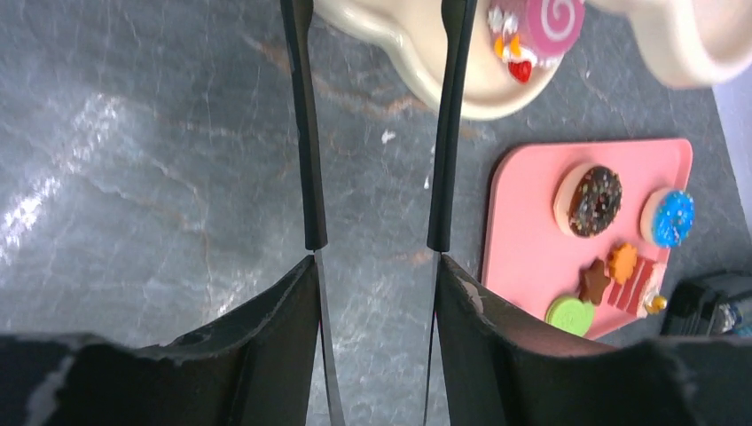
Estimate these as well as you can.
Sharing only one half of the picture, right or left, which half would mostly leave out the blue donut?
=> left
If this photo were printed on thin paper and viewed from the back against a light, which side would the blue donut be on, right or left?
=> left
